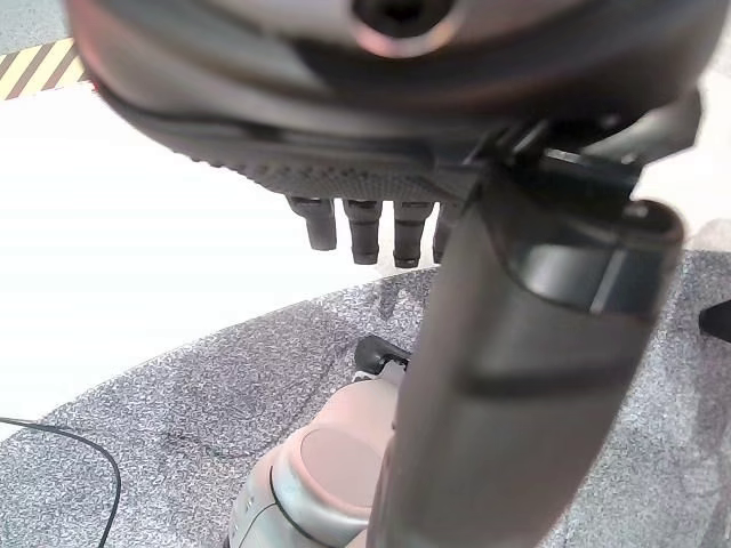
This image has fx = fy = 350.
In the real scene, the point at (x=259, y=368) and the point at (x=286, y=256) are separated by 17.2 cm, point to point.
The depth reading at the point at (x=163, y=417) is 51.4 cm.
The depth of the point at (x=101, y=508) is 50.5 cm.
